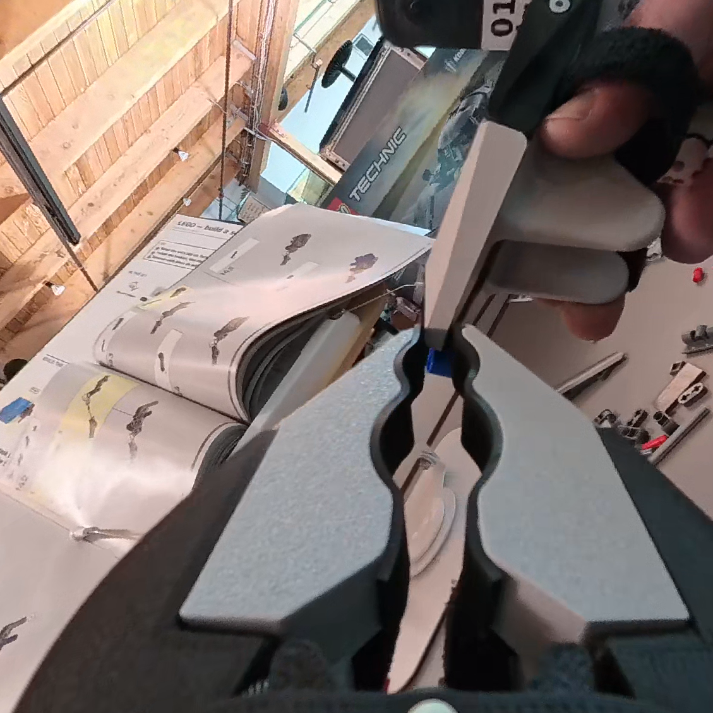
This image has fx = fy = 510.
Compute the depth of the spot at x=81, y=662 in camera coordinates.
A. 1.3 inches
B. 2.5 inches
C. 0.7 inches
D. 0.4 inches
B
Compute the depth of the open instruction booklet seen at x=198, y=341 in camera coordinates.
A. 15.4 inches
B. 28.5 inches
A
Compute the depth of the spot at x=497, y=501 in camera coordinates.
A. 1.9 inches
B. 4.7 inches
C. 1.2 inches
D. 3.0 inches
D
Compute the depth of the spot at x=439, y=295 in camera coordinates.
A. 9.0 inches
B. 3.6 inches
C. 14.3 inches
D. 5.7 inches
D
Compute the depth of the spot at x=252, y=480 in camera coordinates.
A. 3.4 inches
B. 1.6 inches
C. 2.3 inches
A
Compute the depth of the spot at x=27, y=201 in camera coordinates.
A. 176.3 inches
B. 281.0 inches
A
